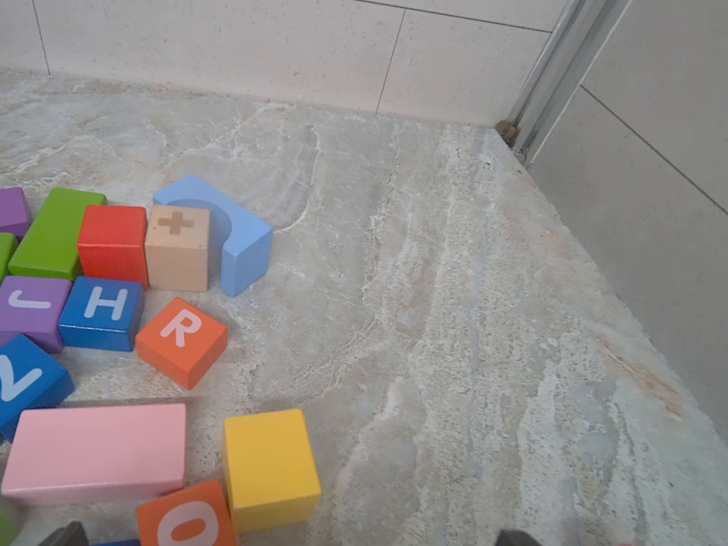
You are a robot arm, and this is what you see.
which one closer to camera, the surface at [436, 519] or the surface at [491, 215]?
surface at [436, 519]
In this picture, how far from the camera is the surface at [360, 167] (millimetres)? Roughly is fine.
349
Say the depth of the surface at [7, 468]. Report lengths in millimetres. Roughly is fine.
121
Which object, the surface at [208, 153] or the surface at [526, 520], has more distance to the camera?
surface at [208, 153]
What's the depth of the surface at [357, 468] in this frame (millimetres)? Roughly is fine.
178
